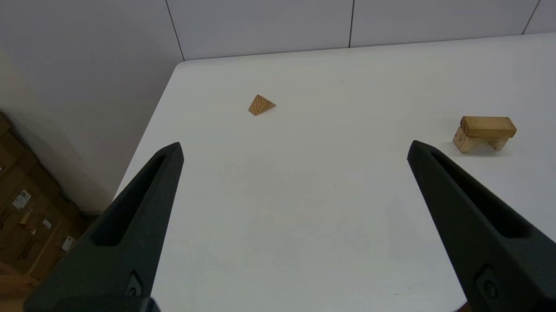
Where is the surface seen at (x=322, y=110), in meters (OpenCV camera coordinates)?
(0.080, -0.082, 0.544)

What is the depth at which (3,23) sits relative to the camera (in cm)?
67.6

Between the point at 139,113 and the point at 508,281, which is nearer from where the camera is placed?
the point at 508,281

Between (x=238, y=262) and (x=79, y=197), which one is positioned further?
(x=79, y=197)

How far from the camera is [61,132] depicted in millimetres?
902

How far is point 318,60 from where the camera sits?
26.84 inches

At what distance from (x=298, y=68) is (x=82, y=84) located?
567mm

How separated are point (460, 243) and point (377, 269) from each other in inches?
10.23

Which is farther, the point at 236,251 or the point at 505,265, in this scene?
the point at 236,251

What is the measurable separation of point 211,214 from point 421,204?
0.27 metres

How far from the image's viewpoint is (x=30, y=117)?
866mm

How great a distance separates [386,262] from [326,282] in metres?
0.07

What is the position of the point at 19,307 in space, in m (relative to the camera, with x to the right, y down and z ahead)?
(-0.915, 0.538, 1.041)

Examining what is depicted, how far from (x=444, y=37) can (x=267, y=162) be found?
563 mm

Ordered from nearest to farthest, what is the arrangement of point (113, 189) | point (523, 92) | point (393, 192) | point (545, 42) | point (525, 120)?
point (393, 192)
point (525, 120)
point (523, 92)
point (545, 42)
point (113, 189)

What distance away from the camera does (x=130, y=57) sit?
728 mm

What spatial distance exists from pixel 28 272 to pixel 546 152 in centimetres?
137.4

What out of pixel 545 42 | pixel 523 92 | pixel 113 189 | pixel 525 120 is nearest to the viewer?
pixel 525 120

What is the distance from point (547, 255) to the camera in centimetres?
7.0

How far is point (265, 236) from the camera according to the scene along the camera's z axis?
1.190 ft

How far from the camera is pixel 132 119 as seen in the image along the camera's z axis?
0.86 meters

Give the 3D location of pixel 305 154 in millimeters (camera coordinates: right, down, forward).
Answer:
(43, -2, 462)

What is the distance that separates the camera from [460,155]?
1.450 feet
